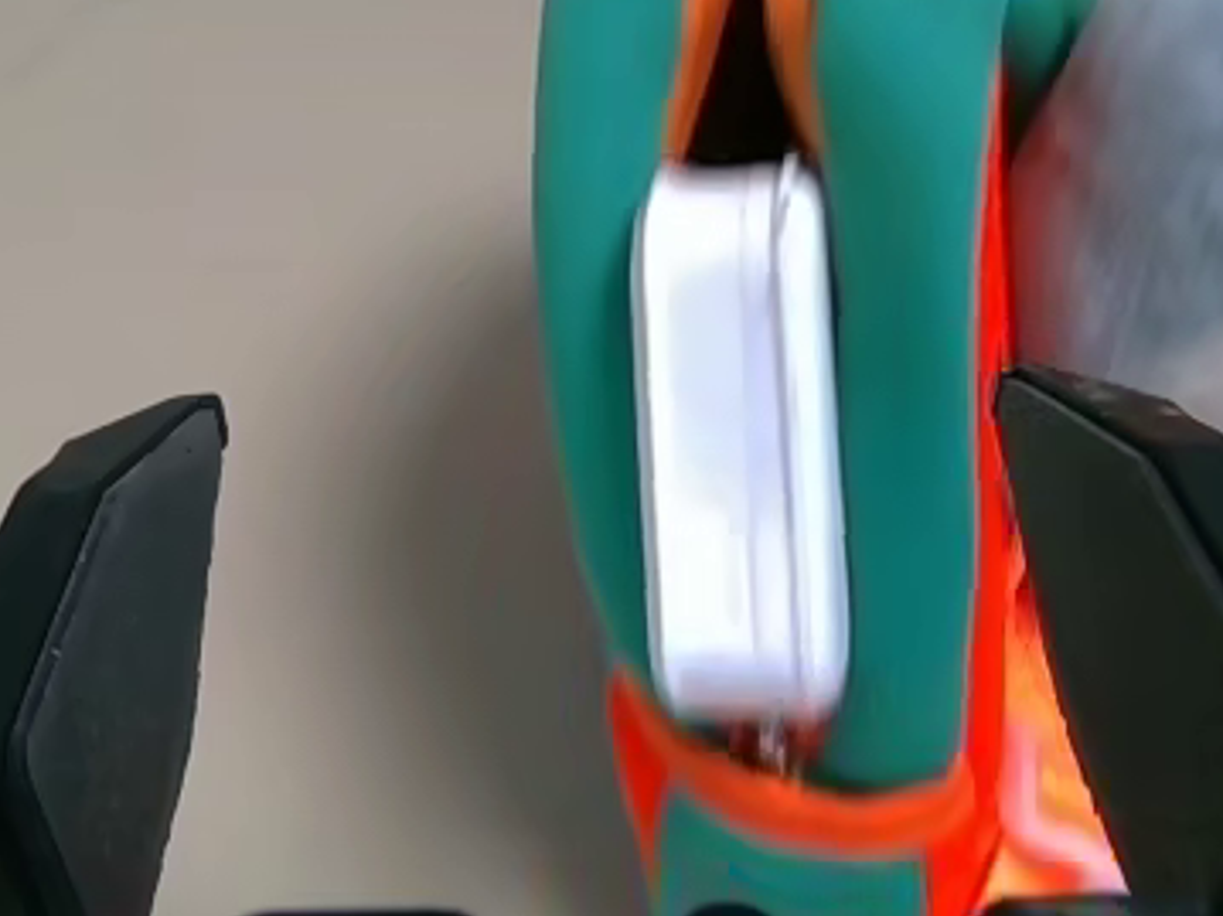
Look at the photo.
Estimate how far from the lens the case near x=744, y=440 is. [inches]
The case near x=744, y=440 sits 8.0 inches from the camera.
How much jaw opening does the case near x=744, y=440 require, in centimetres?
To fit around the case near x=744, y=440, the fingers should spread 3.0 centimetres.
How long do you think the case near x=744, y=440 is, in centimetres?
The true length of the case near x=744, y=440, not its pixel size, is 8.7 centimetres.
